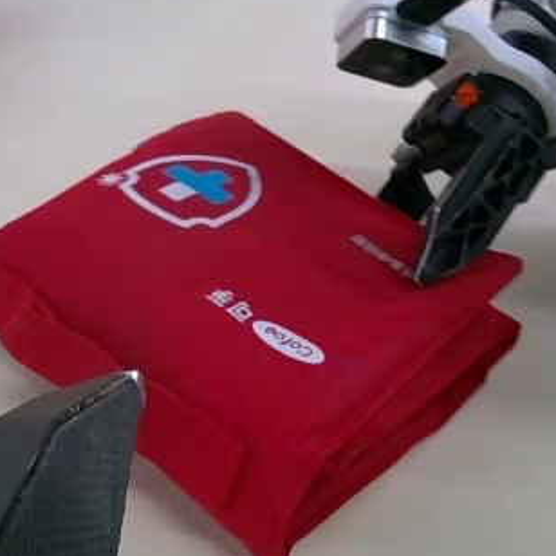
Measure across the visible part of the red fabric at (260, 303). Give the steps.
Actual size ≈ 17.6 cm
Edge pixels: (101, 170), (421, 438)
Size in pixels = sqrt((421 - 101)^2 + (438 - 170)^2) = 417 px
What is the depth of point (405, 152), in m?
0.345
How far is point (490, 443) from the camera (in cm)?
27.7
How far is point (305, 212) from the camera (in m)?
0.301
